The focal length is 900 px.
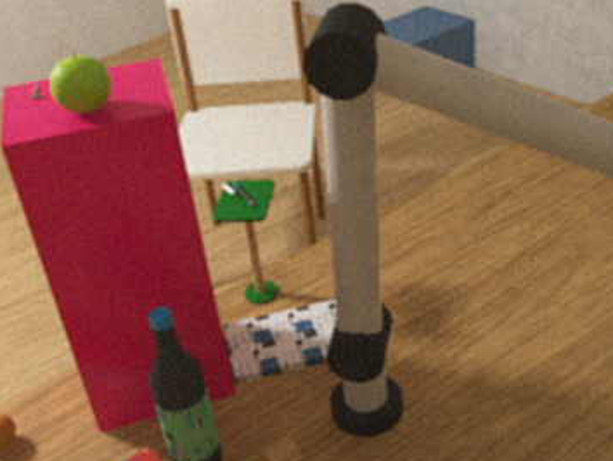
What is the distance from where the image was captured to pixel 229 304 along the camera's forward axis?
174.3cm

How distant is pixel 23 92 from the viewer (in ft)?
4.38

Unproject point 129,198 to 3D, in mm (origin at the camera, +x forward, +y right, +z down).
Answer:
(1290, -248, -46)

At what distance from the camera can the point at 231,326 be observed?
5.458ft

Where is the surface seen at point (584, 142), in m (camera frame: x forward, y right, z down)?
(1.100, 0.348, -0.109)

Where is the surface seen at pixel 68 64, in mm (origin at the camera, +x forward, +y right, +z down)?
(1218, -314, -220)

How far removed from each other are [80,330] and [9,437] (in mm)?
244

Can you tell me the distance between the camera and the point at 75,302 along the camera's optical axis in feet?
4.47

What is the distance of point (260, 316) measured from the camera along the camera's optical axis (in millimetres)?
1703

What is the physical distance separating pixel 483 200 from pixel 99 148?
0.96 metres

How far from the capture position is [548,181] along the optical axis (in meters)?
1.97

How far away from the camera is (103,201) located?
1284 mm

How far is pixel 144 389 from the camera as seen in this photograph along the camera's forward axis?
148.4 centimetres

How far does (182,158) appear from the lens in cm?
127.7

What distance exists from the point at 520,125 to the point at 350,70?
223 mm
